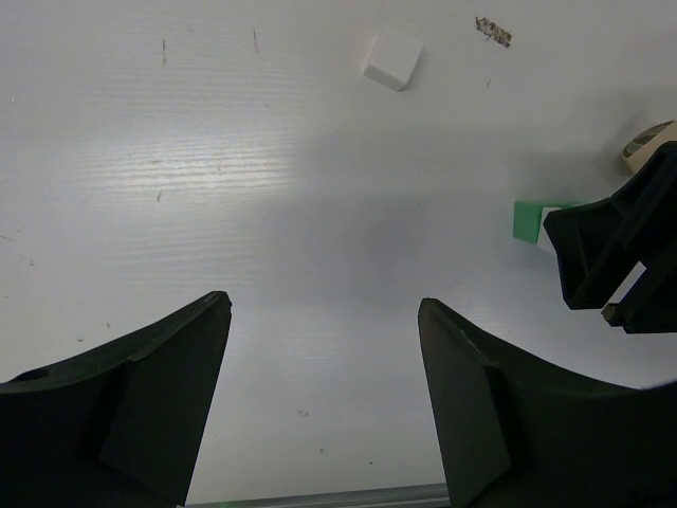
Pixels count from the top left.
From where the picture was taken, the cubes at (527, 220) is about 31.9 centimeters away.
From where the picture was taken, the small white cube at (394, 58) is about 27.6 centimeters away.
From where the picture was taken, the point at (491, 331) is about 35.5 centimeters away.
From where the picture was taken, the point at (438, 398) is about 11.8 centimeters away.
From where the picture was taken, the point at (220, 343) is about 14.2 centimeters away.
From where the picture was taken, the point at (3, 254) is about 30.9 centimeters away.
